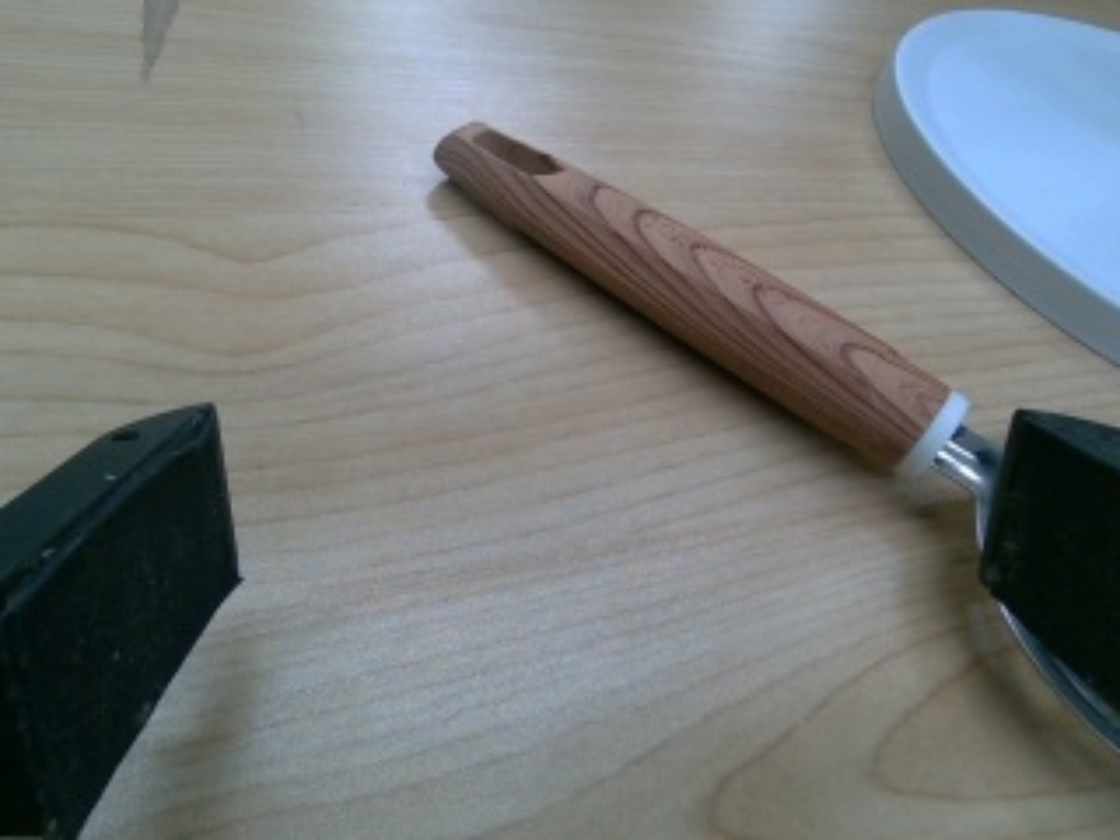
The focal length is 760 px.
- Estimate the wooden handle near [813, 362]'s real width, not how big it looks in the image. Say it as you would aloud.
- Two centimetres
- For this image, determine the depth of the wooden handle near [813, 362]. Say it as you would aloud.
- Fourteen centimetres
